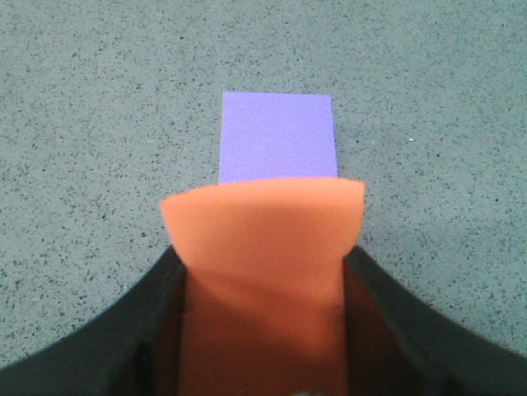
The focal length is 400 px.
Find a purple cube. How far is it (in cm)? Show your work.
Position in the image: (279, 136)
Endpoints: (221, 137), (334, 137)
Apparent size = 334 - 221 = 113 px
Actual size ≈ 6.0 cm
Depth = focal length * actual size / apparent size = 400 * 6.0 / 113 = 21.2 cm
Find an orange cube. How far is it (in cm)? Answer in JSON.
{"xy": [262, 273], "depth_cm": 10.4}
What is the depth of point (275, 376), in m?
0.101
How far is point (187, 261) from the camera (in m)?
0.105
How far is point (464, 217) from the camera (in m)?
0.263
